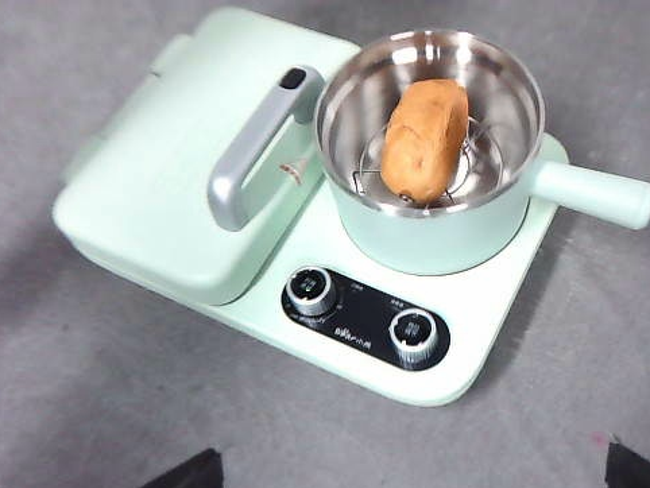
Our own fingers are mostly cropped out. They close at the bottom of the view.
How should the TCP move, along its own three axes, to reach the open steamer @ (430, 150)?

1.1 cm right, 3.2 cm up, 31.7 cm forward

